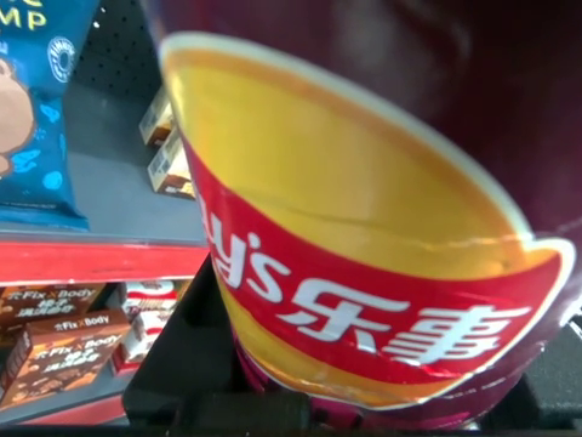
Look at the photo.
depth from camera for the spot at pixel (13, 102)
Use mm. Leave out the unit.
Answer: 291
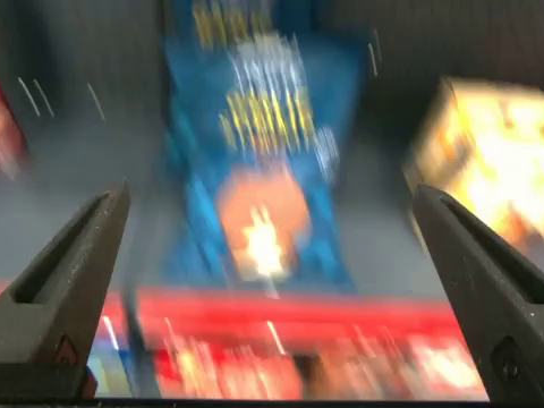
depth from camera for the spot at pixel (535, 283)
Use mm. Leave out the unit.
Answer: 85
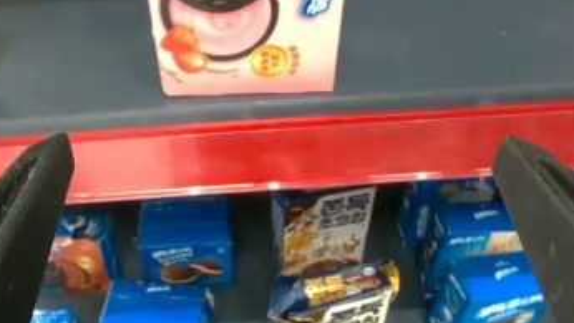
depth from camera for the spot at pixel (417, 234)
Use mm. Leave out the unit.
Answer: 675
